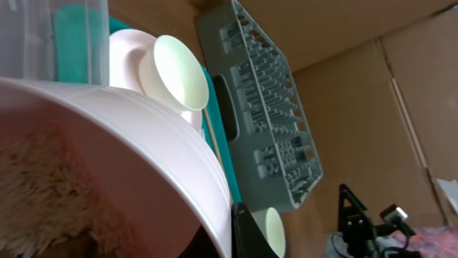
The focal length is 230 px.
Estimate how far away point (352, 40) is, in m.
0.97
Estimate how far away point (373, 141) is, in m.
0.99
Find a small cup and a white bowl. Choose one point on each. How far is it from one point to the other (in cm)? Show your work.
Small cup: pixel (170, 72), depth: about 34.6 cm
White bowl: pixel (148, 157), depth: about 6.3 cm
Offset in the image plane: about 11.4 cm
Depth offset = 34.6 - 6.3 = 28.3 cm
Distance = sqrt(offset in the image plane^2 + depth offset^2) = sqrt(11.4^2 + 28.3^2) = 30.5 cm
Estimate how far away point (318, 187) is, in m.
1.07
